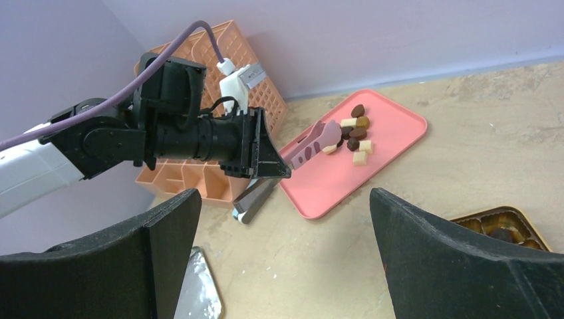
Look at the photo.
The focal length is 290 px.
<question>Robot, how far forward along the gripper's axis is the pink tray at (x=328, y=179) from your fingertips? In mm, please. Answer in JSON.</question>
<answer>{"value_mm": 264}</answer>
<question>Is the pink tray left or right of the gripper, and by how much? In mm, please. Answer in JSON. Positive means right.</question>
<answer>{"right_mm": 84}</answer>
